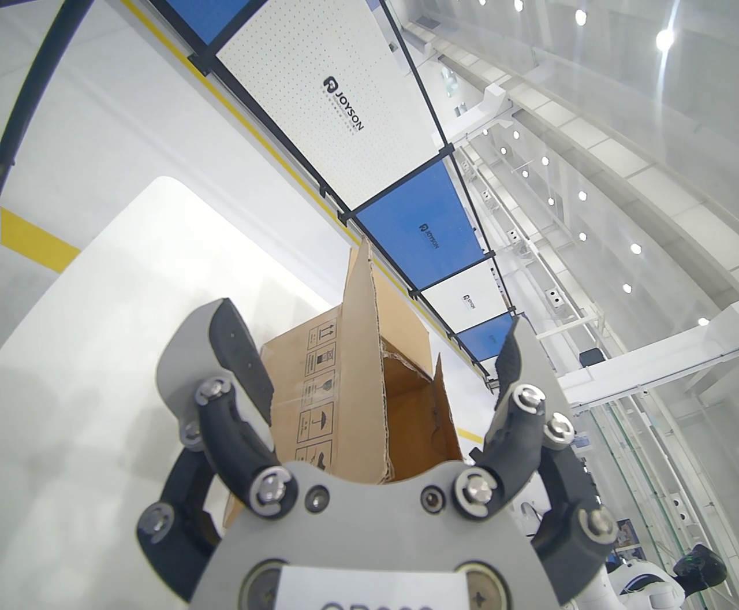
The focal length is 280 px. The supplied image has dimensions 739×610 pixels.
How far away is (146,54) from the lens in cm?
125.9

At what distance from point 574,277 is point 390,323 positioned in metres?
8.241

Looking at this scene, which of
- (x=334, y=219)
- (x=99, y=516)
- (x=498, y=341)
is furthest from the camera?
(x=498, y=341)

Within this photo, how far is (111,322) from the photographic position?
0.884 ft

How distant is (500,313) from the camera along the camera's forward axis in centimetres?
413.7

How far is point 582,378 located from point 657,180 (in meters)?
4.419

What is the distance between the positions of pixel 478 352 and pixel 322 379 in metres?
5.160

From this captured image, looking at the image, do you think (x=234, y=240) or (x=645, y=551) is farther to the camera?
(x=645, y=551)

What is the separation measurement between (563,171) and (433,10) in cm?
553.7

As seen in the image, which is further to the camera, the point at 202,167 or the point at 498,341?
the point at 498,341

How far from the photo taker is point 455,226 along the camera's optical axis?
112.89 inches

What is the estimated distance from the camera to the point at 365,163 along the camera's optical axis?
2.251m

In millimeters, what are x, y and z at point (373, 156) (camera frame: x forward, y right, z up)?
(2218, -26, 1206)

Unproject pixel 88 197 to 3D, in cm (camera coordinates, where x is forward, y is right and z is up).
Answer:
(82.2, -93.0, 34.6)

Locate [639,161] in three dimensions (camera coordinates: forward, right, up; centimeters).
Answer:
(543.0, 559.2, 307.0)

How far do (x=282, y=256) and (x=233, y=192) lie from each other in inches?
16.65

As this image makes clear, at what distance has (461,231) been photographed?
9.578 ft

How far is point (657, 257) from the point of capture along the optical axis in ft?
19.638

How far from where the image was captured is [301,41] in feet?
5.179

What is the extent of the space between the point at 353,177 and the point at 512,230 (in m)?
5.935

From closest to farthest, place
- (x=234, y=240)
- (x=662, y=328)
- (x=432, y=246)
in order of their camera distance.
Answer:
(x=234, y=240)
(x=432, y=246)
(x=662, y=328)

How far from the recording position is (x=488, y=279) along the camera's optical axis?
138.29 inches

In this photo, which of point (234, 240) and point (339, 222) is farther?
point (339, 222)
